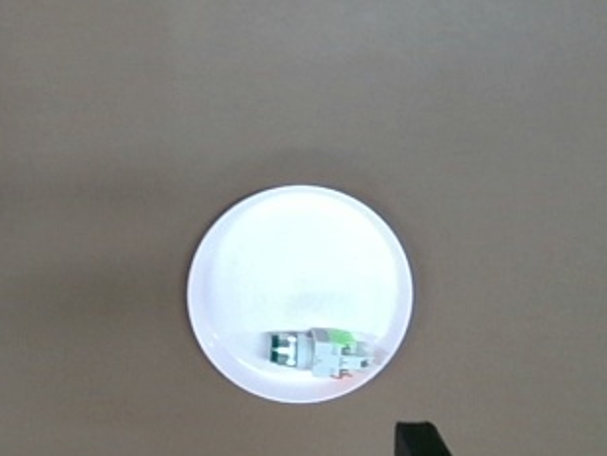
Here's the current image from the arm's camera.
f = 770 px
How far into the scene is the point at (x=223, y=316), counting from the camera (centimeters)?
approx. 64.7 centimeters
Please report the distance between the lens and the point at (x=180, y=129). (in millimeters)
approx. 617 millimeters
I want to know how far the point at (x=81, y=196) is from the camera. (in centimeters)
approx. 62.2 centimeters
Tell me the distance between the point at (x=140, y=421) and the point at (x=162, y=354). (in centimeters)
approx. 6.4 centimeters
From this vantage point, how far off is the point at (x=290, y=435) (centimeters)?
approx. 67.8 centimeters
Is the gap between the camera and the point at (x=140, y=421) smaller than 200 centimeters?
yes
